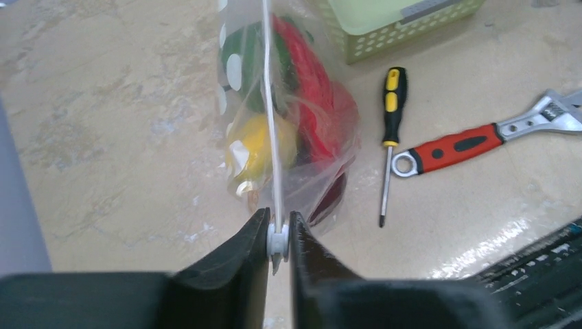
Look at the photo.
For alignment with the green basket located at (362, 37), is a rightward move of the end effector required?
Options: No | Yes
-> Yes
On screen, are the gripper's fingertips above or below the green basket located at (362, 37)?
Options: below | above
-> below
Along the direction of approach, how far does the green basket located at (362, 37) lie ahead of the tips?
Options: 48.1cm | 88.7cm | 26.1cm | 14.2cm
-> 26.1cm
